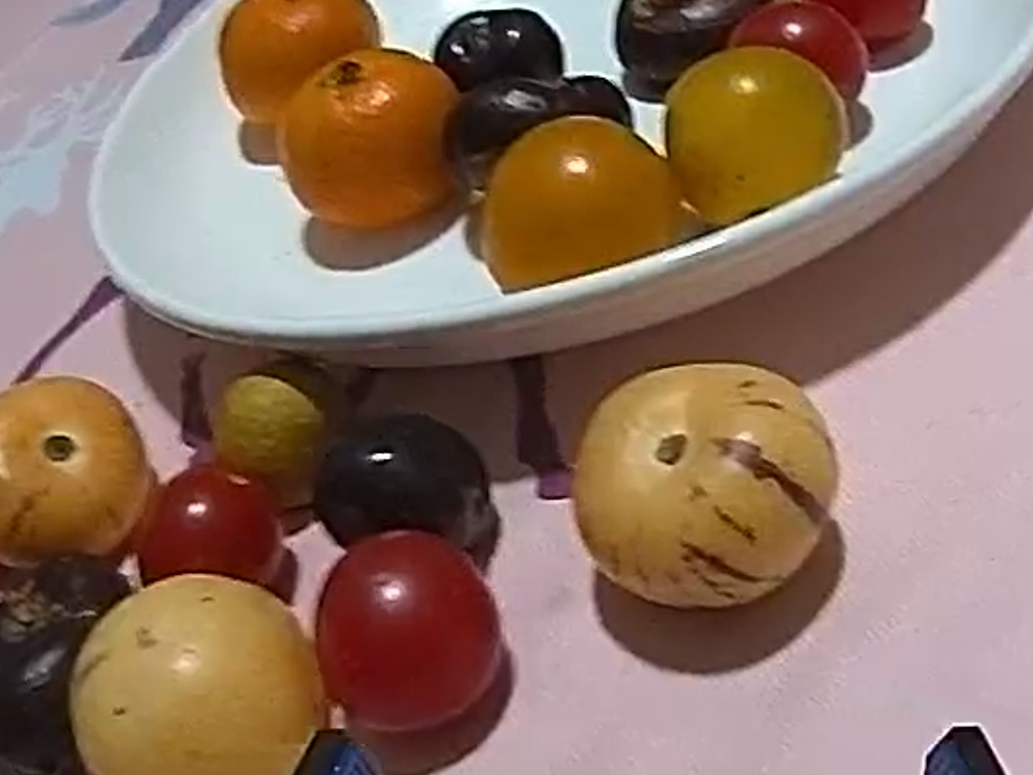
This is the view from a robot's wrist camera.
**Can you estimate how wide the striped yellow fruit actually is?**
In reality, the striped yellow fruit is 0.040m wide.

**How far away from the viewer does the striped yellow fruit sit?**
Seen from the camera, the striped yellow fruit lies at a depth of 0.172m.

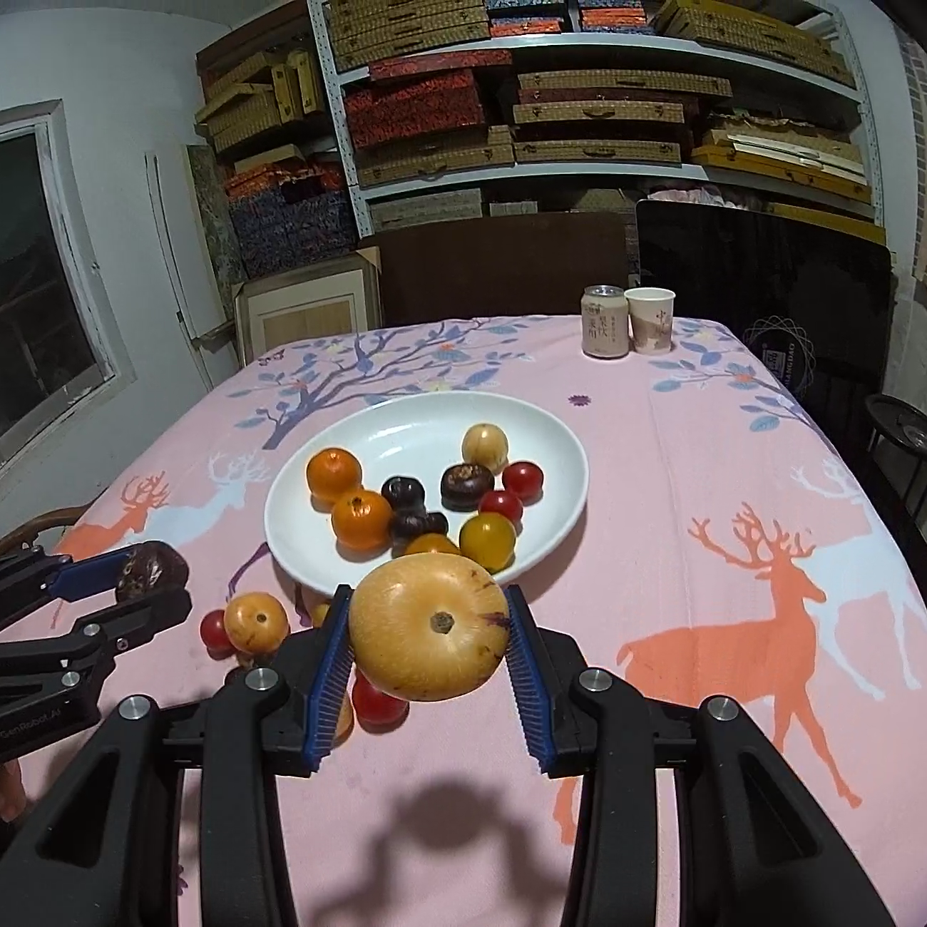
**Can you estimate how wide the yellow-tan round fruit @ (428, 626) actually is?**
In reality, the yellow-tan round fruit @ (428, 626) is 0.039m wide.

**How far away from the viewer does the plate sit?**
Seen from the camera, the plate lies at a depth of 0.375m.

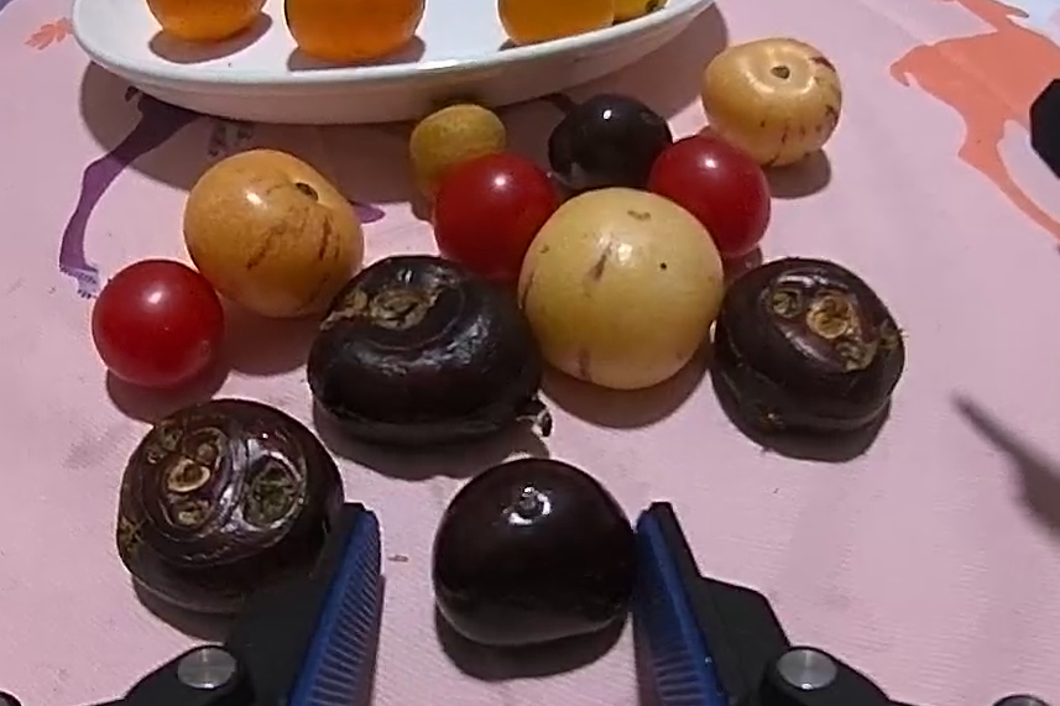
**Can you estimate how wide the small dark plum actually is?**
In reality, the small dark plum is 0.031m wide.

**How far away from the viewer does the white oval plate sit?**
Seen from the camera, the white oval plate lies at a depth of 0.191m.

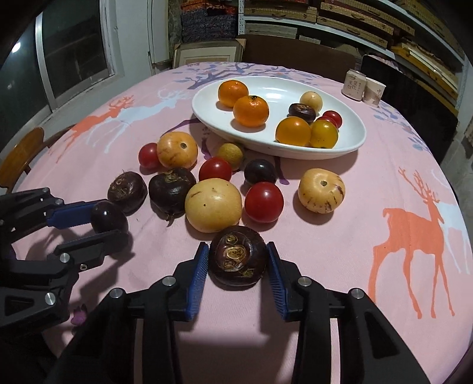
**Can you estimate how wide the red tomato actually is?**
In reality, the red tomato is 0.030m wide.

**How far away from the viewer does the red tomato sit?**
Seen from the camera, the red tomato lies at a depth of 0.130m.

